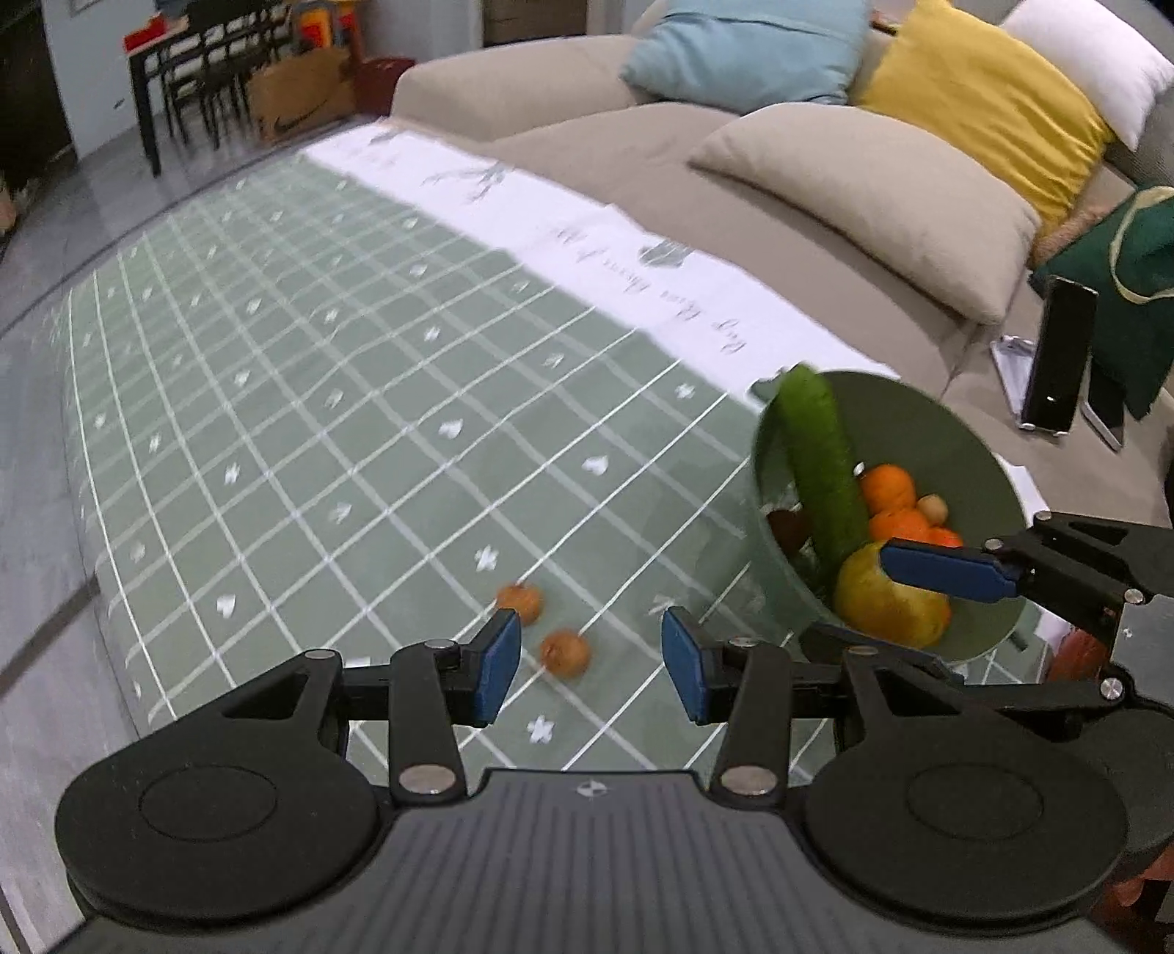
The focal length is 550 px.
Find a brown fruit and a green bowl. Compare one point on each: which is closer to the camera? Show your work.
Brown fruit: pixel (564, 654), depth ≈ 27.2 cm
Green bowl: pixel (890, 422), depth ≈ 33.7 cm
Depths: 27.2 < 33.7
Closer to the camera: brown fruit
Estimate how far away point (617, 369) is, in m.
0.42
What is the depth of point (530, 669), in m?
0.29
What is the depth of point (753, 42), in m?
0.73
